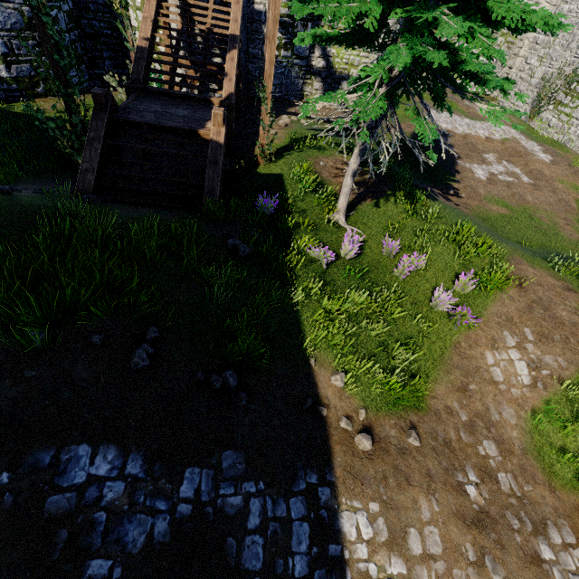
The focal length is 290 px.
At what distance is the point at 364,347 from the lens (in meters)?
6.28

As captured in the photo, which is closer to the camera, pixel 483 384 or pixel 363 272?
pixel 483 384

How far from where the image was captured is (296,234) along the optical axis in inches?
316

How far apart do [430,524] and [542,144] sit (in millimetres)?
24923

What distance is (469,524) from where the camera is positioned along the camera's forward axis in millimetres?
4715

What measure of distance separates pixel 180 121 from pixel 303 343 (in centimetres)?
753

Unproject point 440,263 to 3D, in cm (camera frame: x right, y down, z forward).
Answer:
(450, -77, 865)

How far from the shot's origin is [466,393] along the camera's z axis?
640cm

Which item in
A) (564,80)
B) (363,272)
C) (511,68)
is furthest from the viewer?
(511,68)

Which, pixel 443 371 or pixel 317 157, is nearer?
pixel 443 371

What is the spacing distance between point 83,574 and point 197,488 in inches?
49.1

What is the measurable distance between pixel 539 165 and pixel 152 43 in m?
20.9

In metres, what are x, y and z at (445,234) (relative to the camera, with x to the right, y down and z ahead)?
(4.91, -1.72, 9.11)

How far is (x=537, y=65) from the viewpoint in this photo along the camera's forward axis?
23797 mm

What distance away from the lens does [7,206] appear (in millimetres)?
5066

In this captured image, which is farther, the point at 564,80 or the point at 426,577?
the point at 564,80

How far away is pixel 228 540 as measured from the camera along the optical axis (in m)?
3.60

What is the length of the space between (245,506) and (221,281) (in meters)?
3.38

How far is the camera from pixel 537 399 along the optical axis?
640 cm

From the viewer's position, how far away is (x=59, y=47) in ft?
25.0

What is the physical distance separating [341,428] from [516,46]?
35814 millimetres

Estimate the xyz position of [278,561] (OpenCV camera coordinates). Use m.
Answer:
(-0.15, 3.49, 3.72)

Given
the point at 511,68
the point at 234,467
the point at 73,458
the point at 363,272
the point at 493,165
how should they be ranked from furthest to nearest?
the point at 511,68, the point at 493,165, the point at 363,272, the point at 234,467, the point at 73,458
